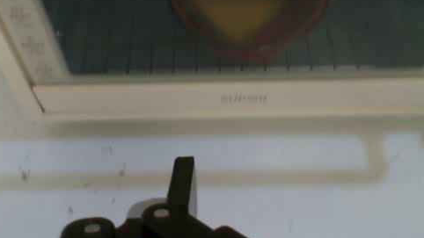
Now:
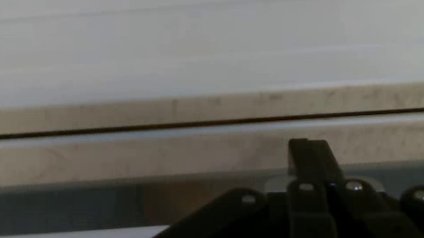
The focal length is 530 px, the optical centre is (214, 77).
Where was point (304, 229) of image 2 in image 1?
on the gripper
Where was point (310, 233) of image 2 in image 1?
on the gripper
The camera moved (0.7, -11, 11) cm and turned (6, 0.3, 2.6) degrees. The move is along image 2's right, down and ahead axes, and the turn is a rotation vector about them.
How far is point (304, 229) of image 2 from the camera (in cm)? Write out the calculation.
Same point in image 1: it moves with the camera, so can't triangulate
Estimated depth ≈ 11.1 cm
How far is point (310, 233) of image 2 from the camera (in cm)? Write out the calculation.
Same point in image 1: it moves with the camera, so can't triangulate
Estimated depth ≈ 10.9 cm
